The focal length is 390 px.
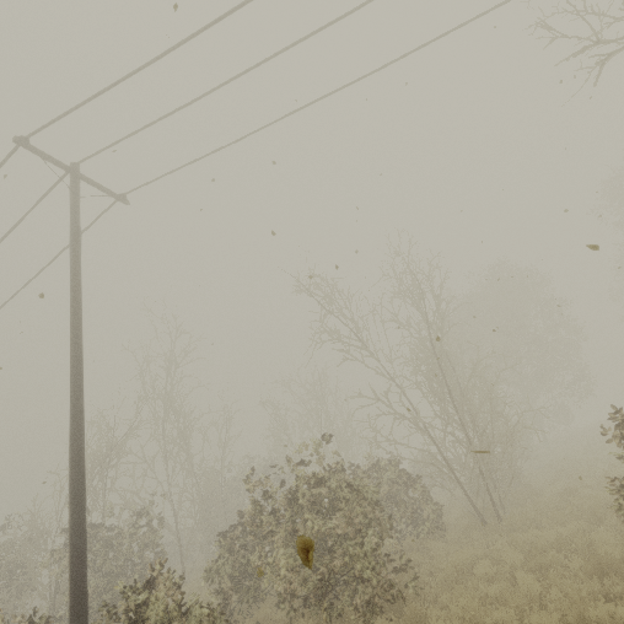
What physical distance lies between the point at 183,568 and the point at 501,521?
15456mm

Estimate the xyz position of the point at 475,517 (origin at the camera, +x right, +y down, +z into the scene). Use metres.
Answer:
(5.43, 6.77, 12.49)

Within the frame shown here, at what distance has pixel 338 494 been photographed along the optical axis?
9330mm

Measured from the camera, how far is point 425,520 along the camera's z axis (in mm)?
13064

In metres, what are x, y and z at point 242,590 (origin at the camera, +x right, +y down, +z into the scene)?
(-1.90, 7.87, 11.29)

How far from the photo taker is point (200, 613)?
7.11 metres

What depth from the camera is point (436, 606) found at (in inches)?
324

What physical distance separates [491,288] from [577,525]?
2431 centimetres

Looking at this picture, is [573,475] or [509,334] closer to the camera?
[573,475]

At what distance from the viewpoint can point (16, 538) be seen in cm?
1594

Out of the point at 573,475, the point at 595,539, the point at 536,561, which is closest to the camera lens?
the point at 536,561

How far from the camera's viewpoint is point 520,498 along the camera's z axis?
14.0 m

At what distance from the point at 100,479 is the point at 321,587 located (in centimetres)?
1320

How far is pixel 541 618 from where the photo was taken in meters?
5.43

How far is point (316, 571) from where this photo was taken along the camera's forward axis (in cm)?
919

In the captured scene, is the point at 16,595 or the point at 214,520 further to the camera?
the point at 214,520

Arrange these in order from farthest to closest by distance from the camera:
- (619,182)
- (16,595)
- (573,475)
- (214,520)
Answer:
1. (619,182)
2. (214,520)
3. (16,595)
4. (573,475)

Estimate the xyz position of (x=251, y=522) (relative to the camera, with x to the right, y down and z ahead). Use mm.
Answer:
(-1441, 5176, 9778)

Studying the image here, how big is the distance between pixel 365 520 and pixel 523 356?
78.5ft

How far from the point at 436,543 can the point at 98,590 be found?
38.4 feet

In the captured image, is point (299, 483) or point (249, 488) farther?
point (249, 488)

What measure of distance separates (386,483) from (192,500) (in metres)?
11.1

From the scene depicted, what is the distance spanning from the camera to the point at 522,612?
20.5 ft
